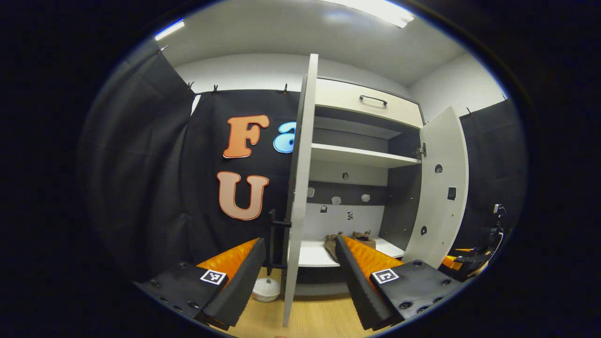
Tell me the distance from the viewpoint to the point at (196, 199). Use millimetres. 812
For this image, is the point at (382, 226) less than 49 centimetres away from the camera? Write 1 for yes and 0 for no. 0
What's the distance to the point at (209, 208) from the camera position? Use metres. 0.827
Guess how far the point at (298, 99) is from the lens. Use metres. 0.968
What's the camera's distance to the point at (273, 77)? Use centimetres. 102.8
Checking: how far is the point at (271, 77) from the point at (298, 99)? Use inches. 15.5
